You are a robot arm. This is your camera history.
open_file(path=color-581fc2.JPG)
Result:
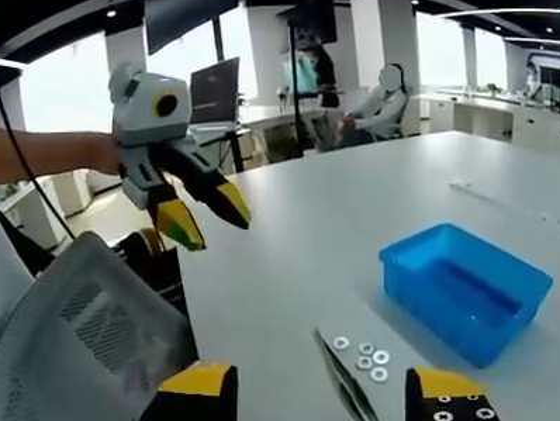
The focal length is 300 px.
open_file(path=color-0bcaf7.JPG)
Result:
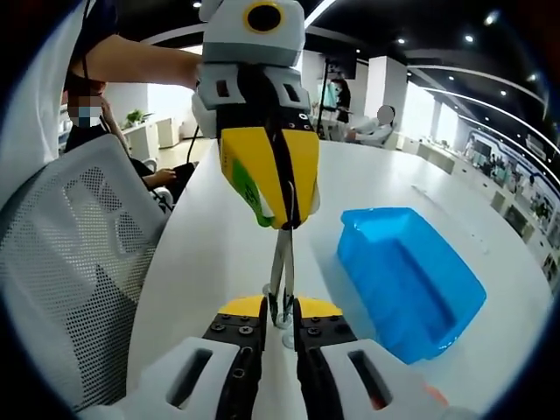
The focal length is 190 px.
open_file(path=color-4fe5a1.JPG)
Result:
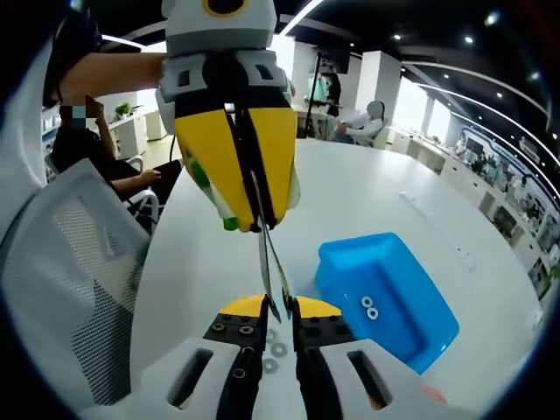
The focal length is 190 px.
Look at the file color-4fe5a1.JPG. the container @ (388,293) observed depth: 19.7 centimetres
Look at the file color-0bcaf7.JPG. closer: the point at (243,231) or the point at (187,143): the point at (243,231)
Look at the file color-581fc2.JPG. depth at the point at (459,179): 61.1 centimetres
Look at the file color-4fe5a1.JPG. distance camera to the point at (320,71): 147.2 centimetres
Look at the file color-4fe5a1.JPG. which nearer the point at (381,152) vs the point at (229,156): the point at (229,156)
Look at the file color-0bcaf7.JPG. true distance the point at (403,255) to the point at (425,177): 52.8 centimetres
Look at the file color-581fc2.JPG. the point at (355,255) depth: 40.4 centimetres
